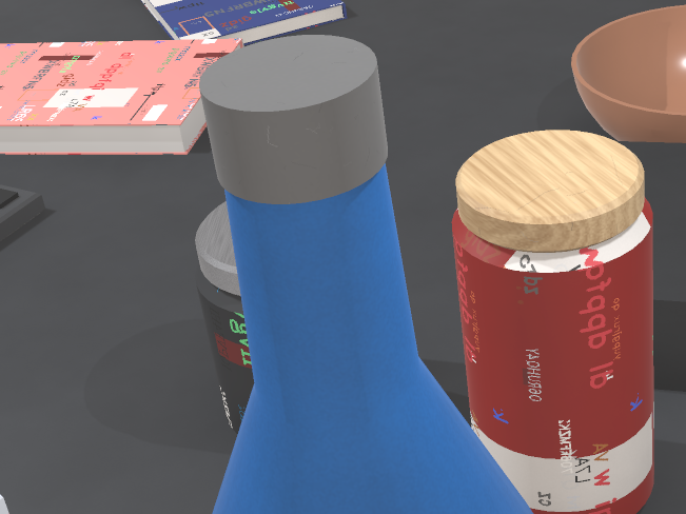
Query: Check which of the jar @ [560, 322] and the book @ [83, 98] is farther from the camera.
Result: The book
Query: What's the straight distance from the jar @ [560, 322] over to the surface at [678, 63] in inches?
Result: 16.5 in
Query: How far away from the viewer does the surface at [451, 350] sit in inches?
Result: 25.7 in
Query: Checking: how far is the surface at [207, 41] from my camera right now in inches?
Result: 38.2 in
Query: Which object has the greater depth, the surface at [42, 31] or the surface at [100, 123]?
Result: The surface at [42, 31]
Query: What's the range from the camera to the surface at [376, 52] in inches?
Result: 38.3 in
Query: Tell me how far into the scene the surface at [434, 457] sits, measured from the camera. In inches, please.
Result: 9.8 in
